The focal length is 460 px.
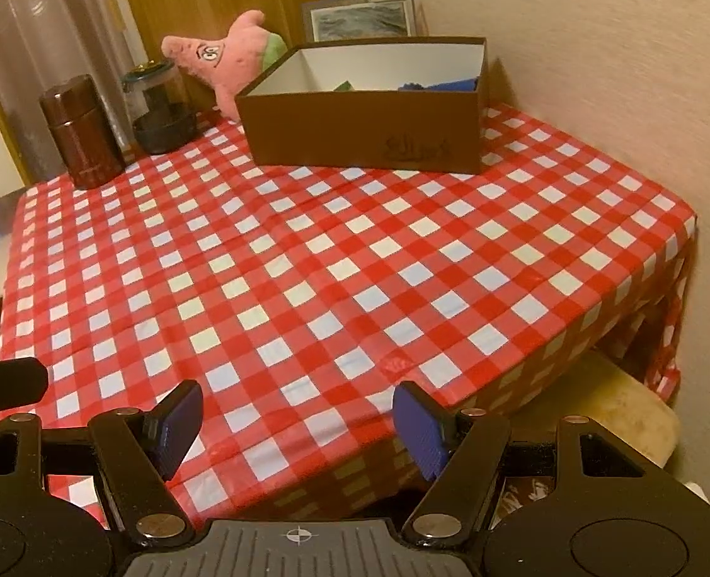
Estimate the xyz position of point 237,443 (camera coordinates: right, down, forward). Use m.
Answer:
(-0.092, 0.126, 0.359)

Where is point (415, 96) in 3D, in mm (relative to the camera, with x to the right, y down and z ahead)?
(78, -231, 539)

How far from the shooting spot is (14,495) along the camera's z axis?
0.052 meters

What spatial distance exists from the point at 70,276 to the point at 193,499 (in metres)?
0.398

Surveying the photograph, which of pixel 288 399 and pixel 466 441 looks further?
pixel 288 399

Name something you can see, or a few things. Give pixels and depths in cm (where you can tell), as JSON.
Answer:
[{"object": "open brown cardboard box", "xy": [366, 131], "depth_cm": 59.8}, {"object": "table", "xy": [331, 270], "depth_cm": 50.5}, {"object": "dark glass jar", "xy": [161, 113]}, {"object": "pink star-shaped plush toy", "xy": [230, 59], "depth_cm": 76.5}, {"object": "brown canister", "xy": [82, 138], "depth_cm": 68.6}]

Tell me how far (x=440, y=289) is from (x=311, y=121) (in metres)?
0.304

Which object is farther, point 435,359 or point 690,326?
point 690,326

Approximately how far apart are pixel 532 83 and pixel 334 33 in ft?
1.278

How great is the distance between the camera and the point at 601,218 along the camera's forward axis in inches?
19.63

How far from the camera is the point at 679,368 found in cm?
61.6

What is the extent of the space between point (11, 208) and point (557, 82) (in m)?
1.737

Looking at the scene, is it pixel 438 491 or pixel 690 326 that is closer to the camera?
pixel 438 491

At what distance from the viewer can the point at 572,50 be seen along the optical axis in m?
0.557

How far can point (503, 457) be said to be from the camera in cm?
8.4

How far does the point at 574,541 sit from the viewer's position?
0.176 ft

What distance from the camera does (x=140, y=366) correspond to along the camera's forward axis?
0.439 meters

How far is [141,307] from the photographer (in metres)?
0.503
